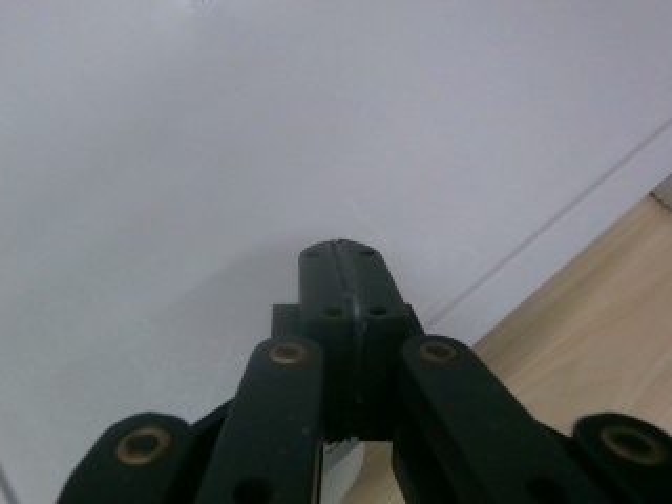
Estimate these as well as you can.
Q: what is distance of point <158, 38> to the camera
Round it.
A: 15cm
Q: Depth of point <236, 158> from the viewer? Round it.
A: 13cm
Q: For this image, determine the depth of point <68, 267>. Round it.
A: 12cm
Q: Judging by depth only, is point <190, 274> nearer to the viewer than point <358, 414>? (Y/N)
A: N
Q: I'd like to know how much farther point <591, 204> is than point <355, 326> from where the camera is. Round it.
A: 5cm
